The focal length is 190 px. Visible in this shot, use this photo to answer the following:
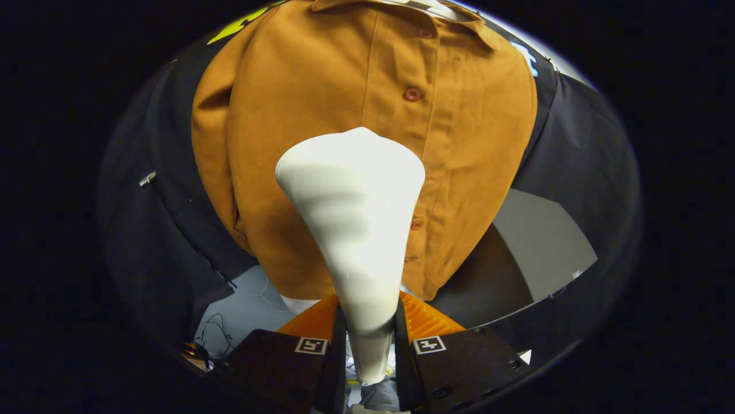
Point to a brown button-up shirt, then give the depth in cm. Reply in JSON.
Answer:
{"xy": [322, 115], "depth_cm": 13.8}

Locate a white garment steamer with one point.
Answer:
(355, 201)

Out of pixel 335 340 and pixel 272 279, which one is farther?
pixel 272 279

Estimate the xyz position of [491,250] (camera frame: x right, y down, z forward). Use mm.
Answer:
(200, 69, 265)

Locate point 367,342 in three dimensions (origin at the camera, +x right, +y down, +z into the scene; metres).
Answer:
(-0.003, 0.105, 0.104)

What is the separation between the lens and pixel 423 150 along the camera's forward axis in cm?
17.7

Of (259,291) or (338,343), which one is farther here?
(259,291)

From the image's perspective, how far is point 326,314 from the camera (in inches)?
4.09

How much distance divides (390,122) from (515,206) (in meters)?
0.35

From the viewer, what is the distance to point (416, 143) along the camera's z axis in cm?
17.0

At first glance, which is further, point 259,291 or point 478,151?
point 259,291

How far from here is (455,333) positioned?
0.222 feet

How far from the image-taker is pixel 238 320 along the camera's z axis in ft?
2.81

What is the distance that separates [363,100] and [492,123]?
0.497 feet

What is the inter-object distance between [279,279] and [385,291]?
0.25 m

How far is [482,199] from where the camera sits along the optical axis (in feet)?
0.74

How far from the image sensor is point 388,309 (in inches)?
4.22

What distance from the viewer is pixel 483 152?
18.6 centimetres

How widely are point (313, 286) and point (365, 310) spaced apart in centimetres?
22.6

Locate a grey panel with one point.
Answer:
[540, 242]
